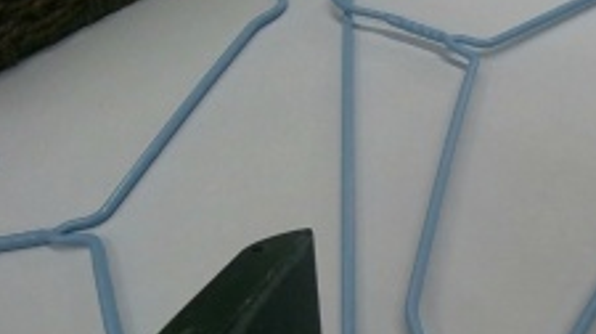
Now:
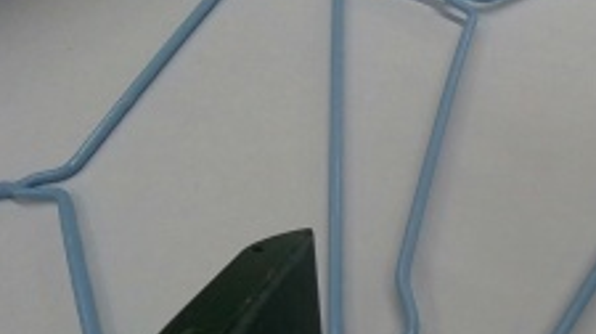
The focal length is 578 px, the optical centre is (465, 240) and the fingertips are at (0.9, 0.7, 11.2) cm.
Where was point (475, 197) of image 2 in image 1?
[480, 232]
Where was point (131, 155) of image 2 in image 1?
[157, 201]
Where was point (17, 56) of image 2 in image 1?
[52, 112]
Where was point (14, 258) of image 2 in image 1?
[50, 301]
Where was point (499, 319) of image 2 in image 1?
out of view
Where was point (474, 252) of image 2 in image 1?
[479, 284]
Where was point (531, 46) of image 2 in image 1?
[530, 87]
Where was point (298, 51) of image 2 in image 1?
[311, 99]
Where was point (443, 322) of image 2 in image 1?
out of view
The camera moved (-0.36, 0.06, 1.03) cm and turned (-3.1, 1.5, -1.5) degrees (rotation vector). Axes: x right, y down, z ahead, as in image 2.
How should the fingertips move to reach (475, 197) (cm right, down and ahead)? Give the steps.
Same point in image 1: (480, 232)
Lens distortion: small
With the camera's turn undone = (480, 232) rotated by (3.1, -1.5, 1.5) degrees = (465, 201)
Shift in x = 465 - 475 = -10 px
Pixels from centre = 465 - 465 = 0 px
Depth = (focal length · move right - pixels from centre · move ahead) / shift = (578 · (-0.36) - 0 · 1.03) / (-10) = (-208.08 - 0) / (-10) = -208.08 / (-10) = 20.8 cm
Right of the camera = (x - centre x) · depth / focal length = (475 - 465) · 20.8 / 578 = 0.4 cm
Down from the camera = (y - centre y) · depth / focal length = (197 - 240) · 20.8 / 578 = -1.5 cm
Offset = (right, down, depth) - fingertips = (0.4, -1.5, 20.8) - (0.9, 0.7, 11.2) = (-0.5, -2.2, 9.6) cm
Between the fingers? no
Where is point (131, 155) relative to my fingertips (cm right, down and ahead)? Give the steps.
Same point in image 1: (157, 201)
Lens distortion: small
With the camera's turn undone = (157, 201) rotated by (3.1, -1.5, 1.5) degrees = (137, 160)
Shift in x = 137 - 131 = 6 px, too small to triangulate
Depth ≈ 21.9 cm
Right of the camera ≈ -12.8 cm
Down from the camera ≈ -3.3 cm
Offset = (right, down, depth) - fingertips = (-12.8, -3.3, 21.9) - (0.9, 0.7, 11.2) = (-13.7, -4.0, 10.7) cm
Between the fingers? no
